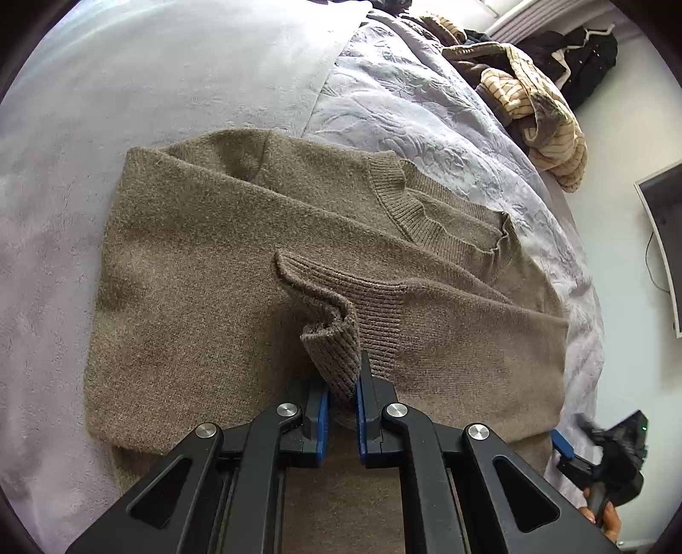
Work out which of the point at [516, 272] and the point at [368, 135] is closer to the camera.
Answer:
The point at [368, 135] is closer.
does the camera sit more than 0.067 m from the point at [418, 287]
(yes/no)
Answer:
yes
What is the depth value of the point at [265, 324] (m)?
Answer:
Looks like 0.123 m.
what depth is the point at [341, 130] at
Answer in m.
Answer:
Looks like 0.188 m.
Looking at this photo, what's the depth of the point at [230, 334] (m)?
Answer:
Around 0.114 m.
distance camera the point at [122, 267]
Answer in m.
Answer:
Around 0.094 m.
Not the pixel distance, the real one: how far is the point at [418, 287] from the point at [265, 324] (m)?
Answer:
About 0.091 m apart.
